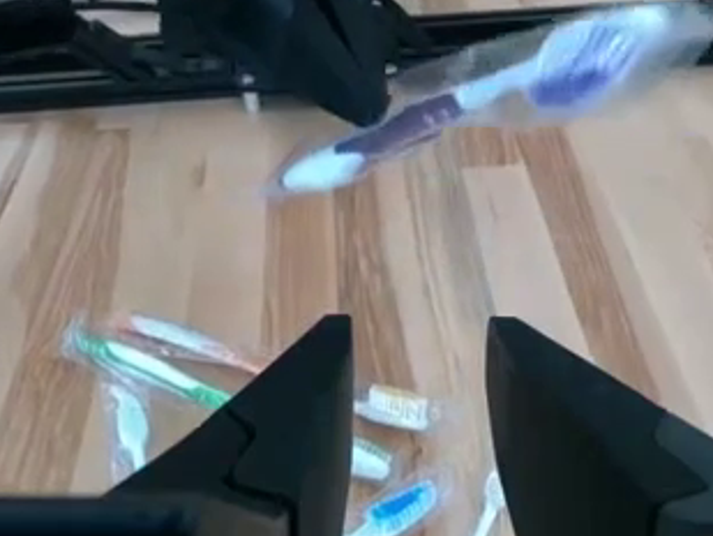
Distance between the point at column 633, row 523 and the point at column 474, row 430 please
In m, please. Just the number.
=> 0.317
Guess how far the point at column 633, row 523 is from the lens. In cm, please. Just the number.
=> 6.3
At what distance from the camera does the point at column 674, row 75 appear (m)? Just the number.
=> 0.573
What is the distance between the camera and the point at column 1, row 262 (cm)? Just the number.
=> 46.1
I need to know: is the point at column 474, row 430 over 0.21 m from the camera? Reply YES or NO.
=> YES
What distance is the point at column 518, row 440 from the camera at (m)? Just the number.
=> 0.091
